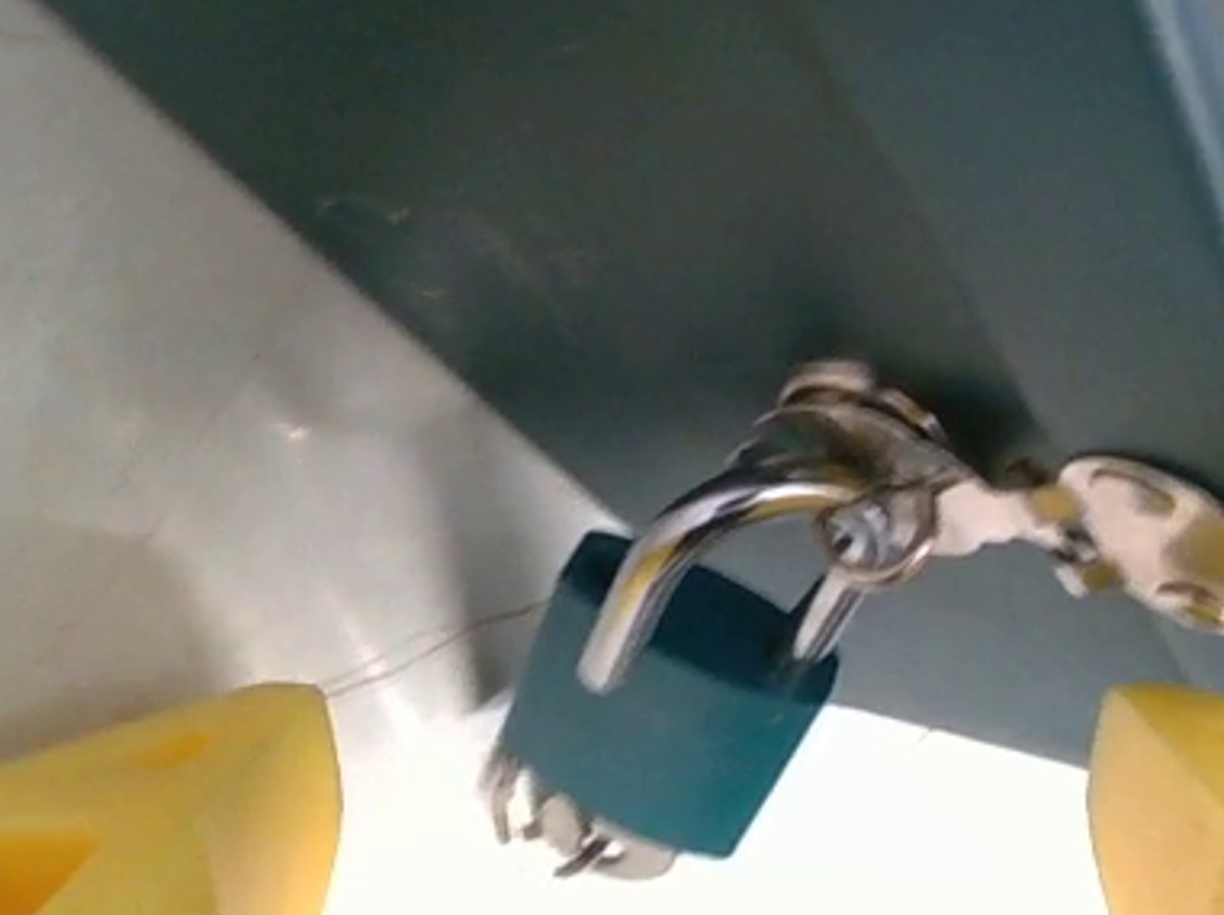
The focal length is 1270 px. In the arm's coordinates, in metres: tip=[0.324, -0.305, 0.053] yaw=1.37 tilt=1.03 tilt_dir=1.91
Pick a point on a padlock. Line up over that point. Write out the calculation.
Padlock: at (666, 698)
Where the gripper would land: (663, 741)
Offset right in the picture ≈ 0.000 m
Offset up in the picture ≈ 0.003 m
Picture right, in the arm's axes = (cos(yaw), sin(yaw)) = (cos(1.37), sin(1.37)) = (0.199, 0.980)
Picture up, in the arm's axes = (-sin(yaw), cos(yaw)) = (-0.980, 0.199)
Move = offset right × picture right + offset up × picture up = 0.000 × (0.199, 0.980) + 0.003 × (-0.980, 0.199) = (-0.003, 0.001) m
Target = tip + move = (0.324, -0.305) + (-0.003, 0.001) = (0.321, -0.304) m
Length of the move = √((-0.003)² + 0.001²) = 0.003 m
Already lined up (within 0.02 m)? 0.003 < 0.02, so yes
